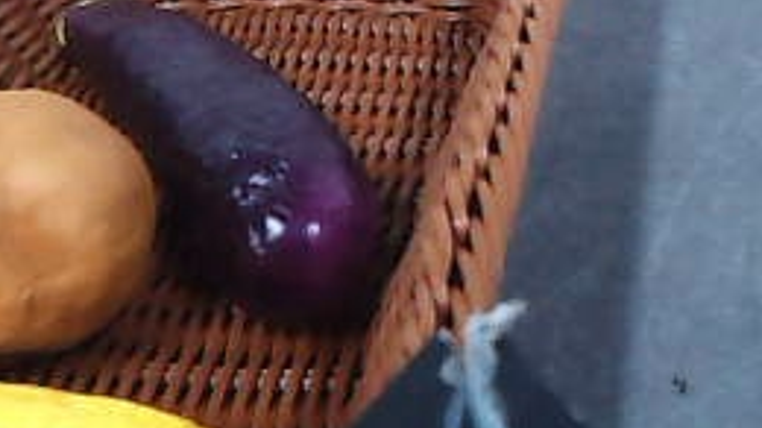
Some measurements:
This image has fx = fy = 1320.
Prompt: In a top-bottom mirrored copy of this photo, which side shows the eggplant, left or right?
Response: Left.

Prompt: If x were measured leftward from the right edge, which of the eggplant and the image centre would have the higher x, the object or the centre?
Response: The object.

